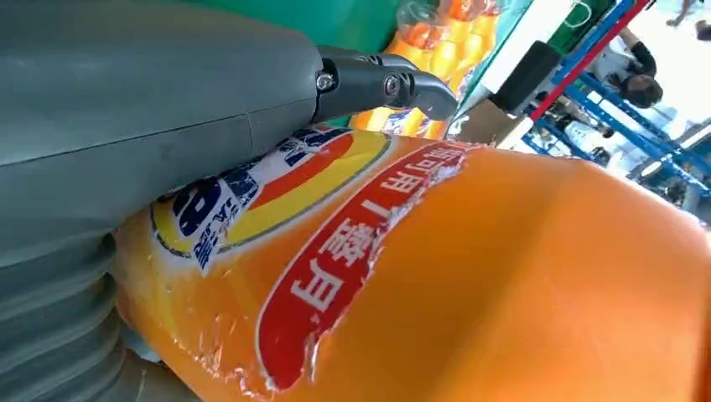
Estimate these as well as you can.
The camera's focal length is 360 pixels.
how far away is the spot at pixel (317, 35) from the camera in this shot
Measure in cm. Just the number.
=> 33.3
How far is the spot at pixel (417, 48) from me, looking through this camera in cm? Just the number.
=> 39.5
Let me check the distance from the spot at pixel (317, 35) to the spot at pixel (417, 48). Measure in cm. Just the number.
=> 12.1
